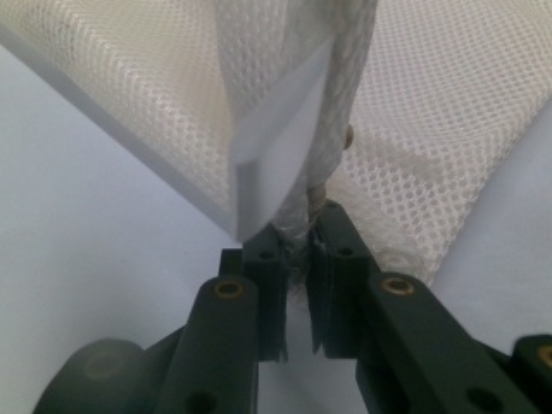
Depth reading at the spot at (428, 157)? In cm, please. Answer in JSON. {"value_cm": 14.3}
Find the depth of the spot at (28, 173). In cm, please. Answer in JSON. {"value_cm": 15.2}
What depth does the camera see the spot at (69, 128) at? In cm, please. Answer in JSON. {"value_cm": 16.7}
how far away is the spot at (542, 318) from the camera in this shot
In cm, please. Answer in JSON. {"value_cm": 12.0}
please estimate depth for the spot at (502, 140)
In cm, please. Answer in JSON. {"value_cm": 15.6}
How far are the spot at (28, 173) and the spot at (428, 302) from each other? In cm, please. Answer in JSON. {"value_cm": 16.0}
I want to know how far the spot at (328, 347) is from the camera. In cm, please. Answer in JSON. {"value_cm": 7.9}
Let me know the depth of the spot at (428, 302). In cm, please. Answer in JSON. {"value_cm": 6.6}
